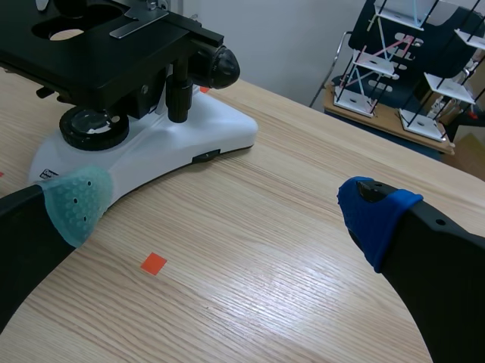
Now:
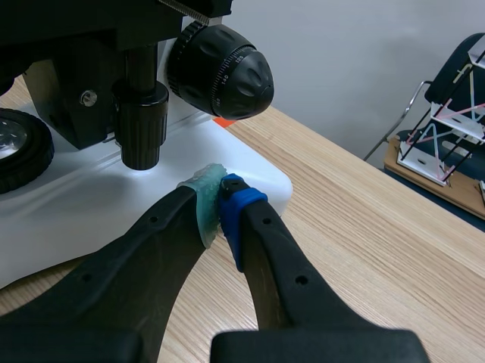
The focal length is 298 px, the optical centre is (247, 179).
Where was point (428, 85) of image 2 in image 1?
[349, 34]
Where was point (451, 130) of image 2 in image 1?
[371, 71]
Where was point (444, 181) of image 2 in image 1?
[371, 113]
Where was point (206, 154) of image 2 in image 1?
[203, 111]
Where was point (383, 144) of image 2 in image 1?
[321, 91]
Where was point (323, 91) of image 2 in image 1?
[264, 51]
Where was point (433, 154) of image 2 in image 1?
[360, 93]
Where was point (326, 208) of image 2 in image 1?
[280, 137]
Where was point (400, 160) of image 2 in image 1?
[336, 102]
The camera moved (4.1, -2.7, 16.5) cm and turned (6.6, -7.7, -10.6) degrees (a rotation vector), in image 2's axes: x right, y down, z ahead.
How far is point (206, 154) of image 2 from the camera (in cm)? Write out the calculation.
Same point in image 1: (203, 111)
Lens distortion: small
Without the rotation = (203, 111) rotated by (-6.6, 7.7, 10.6) degrees = (253, 144)
Shift in x = 253 - 206 = 47 px
Pixels from centre = 253 - 247 = 6 px
Depth = (focal length × move right - pixels from centre × move ahead) / shift = (298 × 4.1 - 6 × 16.5) / 47 = (1221.8 - 99) / 47 = 1122.8 / 47 = 23.9 cm
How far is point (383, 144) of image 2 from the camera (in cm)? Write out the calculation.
Same point in image 1: (321, 91)
Lens distortion: small
Without the rotation = (321, 91) rotated by (-6.6, 7.7, 10.6) degrees = (375, 143)
Shift in x = 375 - 383 = -8 px, too small to triangulate
Depth ≈ 121.3 cm
